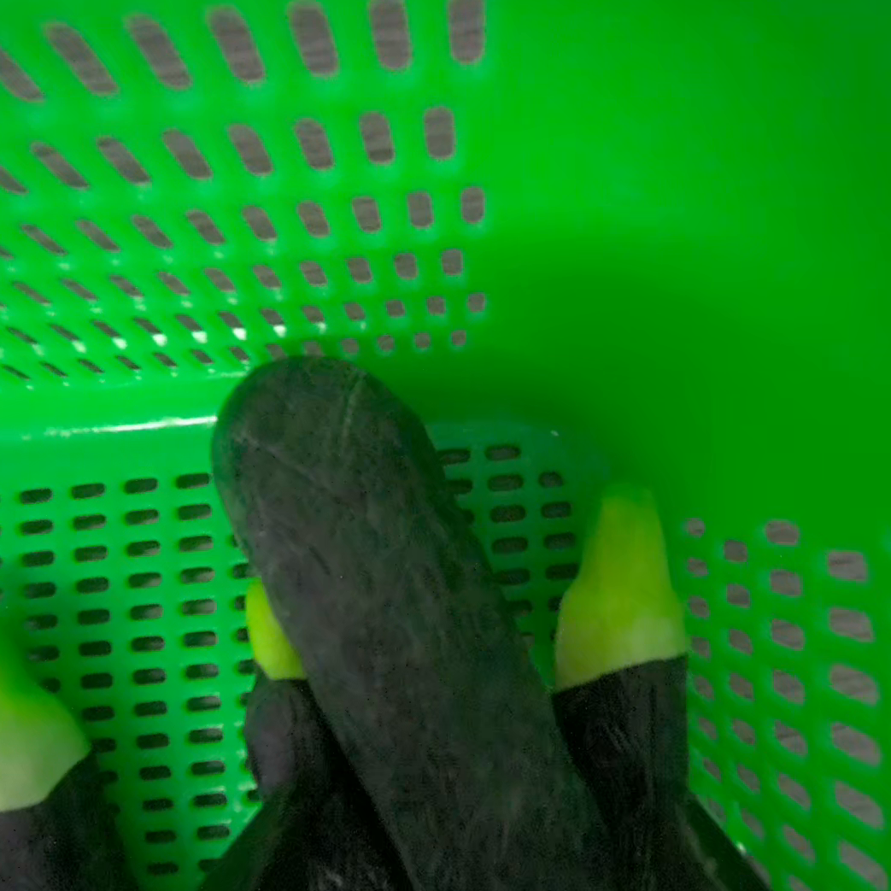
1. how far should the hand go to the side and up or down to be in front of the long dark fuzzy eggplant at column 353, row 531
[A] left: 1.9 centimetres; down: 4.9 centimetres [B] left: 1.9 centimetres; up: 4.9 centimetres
[B] left: 1.9 centimetres; up: 4.9 centimetres
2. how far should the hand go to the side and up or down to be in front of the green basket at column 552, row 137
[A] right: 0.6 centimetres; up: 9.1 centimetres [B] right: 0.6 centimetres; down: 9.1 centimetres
[A] right: 0.6 centimetres; up: 9.1 centimetres
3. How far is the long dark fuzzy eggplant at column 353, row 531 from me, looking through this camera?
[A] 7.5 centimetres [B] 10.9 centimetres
[A] 7.5 centimetres
